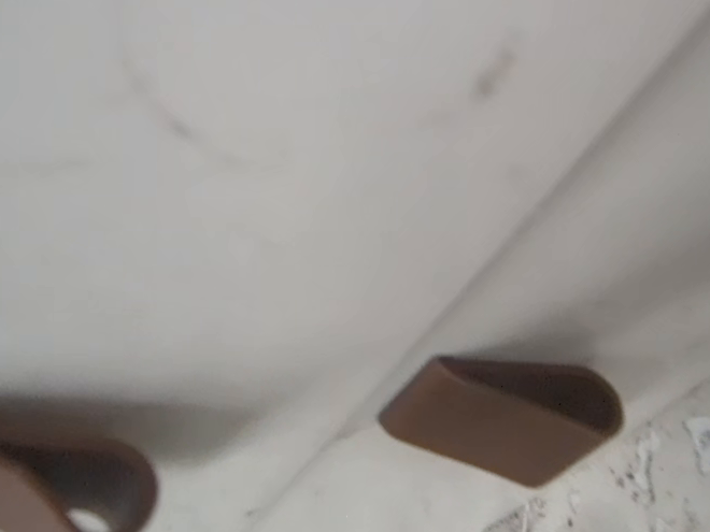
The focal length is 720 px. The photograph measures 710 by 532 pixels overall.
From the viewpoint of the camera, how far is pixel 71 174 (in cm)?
5.4

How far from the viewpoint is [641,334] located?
0.12 m

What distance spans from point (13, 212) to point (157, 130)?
14 mm

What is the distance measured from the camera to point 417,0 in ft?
0.15

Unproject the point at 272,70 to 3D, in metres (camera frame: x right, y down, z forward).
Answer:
(-0.006, -0.013, 0.049)

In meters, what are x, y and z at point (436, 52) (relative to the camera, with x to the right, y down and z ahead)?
(0.006, -0.014, 0.050)

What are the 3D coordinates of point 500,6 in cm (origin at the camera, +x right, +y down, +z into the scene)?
(1.0, -1.6, 4.8)

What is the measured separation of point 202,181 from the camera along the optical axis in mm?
57

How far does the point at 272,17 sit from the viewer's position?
0.150 feet

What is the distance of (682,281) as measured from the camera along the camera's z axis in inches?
4.04

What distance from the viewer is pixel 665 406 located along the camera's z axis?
144mm

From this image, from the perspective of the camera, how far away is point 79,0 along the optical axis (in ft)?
0.14

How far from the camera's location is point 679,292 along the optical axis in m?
0.11
